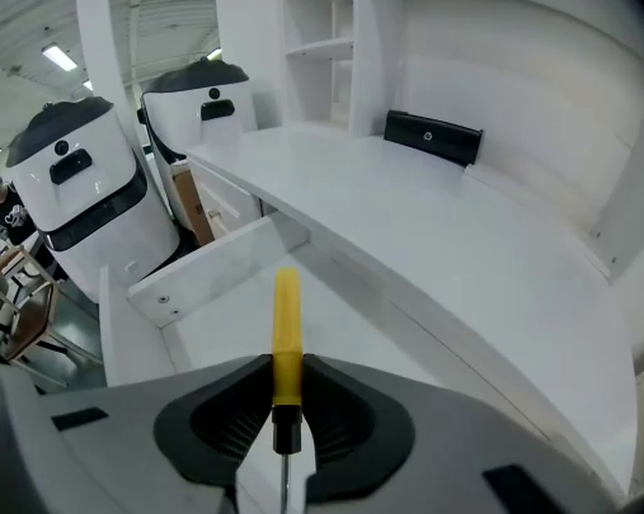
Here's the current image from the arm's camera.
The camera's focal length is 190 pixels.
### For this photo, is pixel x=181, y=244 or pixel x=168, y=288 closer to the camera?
The nearer one is pixel x=168, y=288.

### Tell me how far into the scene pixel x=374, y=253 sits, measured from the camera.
Looks like 0.153 m.

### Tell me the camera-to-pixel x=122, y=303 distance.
I'd say 0.131 m.

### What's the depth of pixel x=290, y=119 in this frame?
0.580 m, roughly.

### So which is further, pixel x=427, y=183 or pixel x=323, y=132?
Pixel x=323, y=132, it's more distant.

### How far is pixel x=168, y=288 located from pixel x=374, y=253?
That's roughly 0.227 m.

